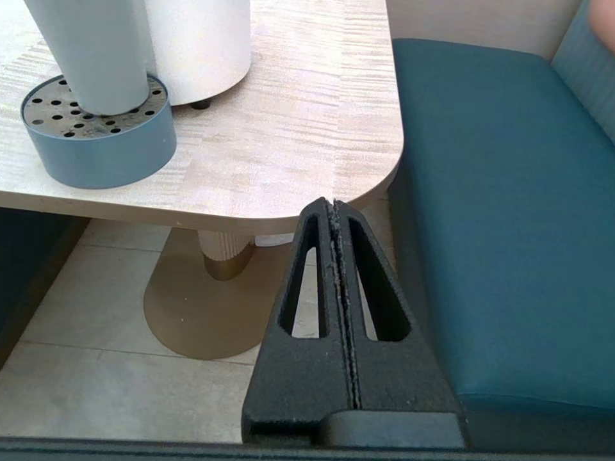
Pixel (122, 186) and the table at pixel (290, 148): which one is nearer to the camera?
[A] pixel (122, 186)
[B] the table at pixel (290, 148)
A
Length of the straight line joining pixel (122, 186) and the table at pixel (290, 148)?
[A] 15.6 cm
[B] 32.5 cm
A
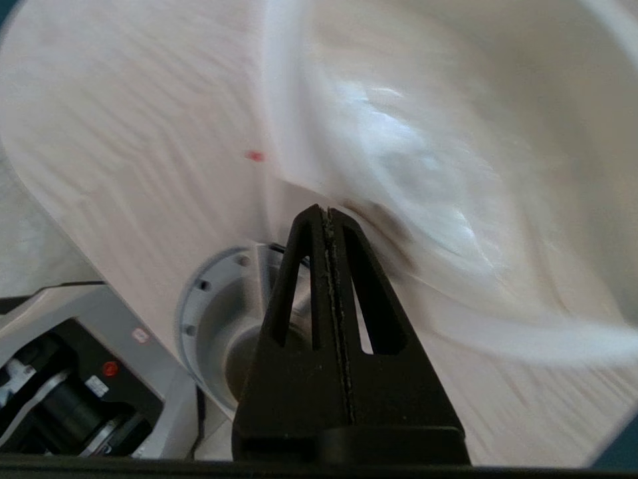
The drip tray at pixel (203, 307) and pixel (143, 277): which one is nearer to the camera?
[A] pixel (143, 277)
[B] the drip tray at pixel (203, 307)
B
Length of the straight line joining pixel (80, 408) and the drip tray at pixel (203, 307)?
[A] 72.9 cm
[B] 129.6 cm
A
